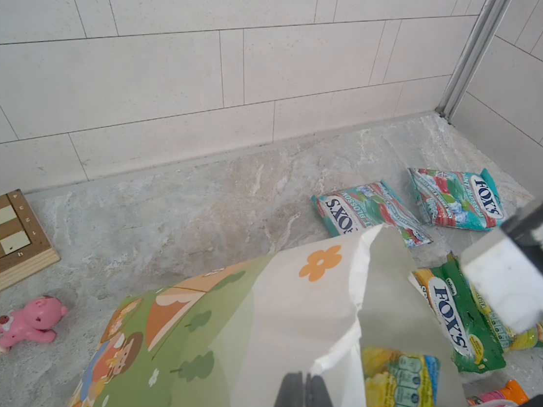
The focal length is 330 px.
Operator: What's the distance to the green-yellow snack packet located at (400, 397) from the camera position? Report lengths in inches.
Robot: 6.4 in
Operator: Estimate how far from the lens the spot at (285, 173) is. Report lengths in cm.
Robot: 58.2 cm
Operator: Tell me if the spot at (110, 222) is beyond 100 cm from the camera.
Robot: No
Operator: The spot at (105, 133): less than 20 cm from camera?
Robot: No
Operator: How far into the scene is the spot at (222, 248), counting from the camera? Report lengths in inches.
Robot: 18.6 in
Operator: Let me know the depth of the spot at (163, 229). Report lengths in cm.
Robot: 48.9 cm
